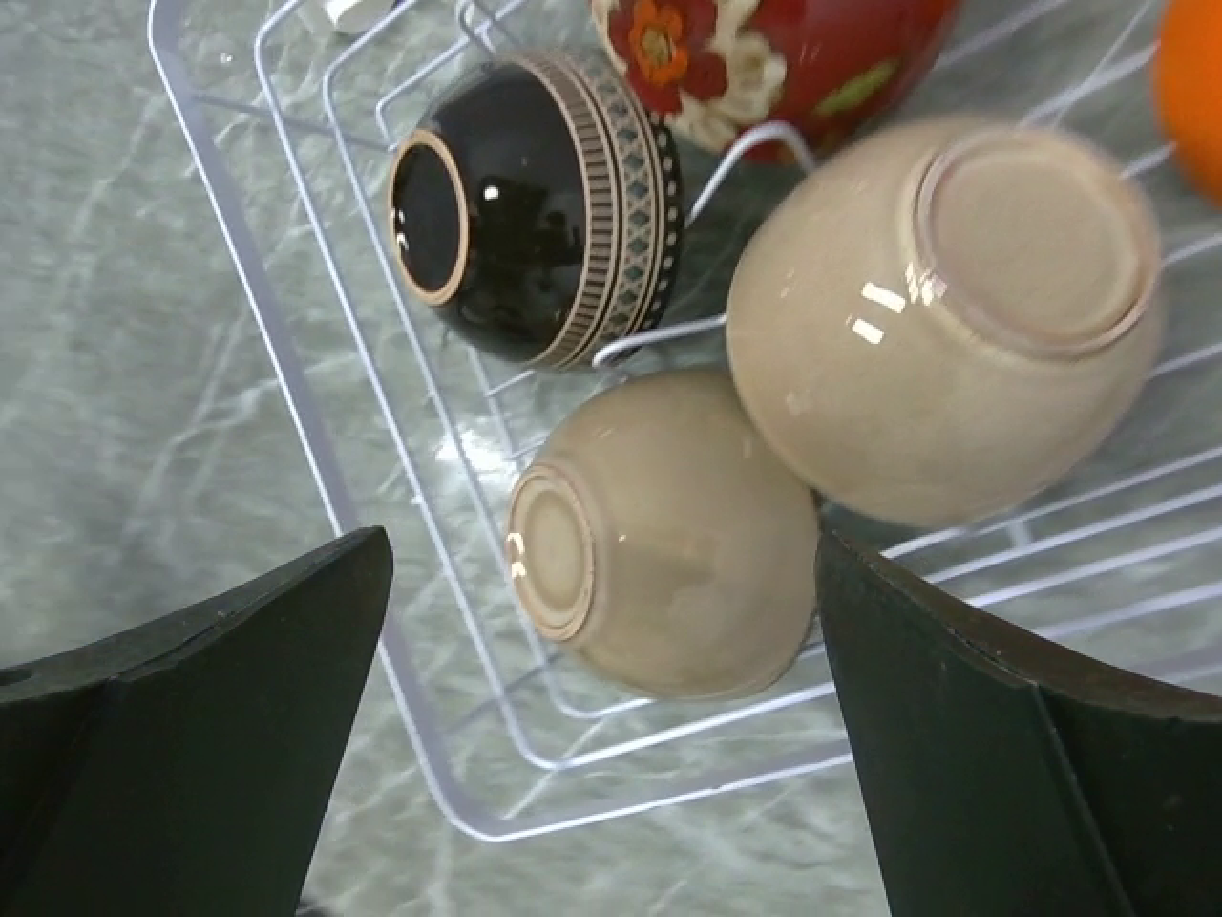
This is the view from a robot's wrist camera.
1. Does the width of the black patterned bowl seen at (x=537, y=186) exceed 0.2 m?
No
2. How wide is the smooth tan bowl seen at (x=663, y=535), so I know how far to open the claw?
0.087 m
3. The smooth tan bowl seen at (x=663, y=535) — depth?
0.210 m
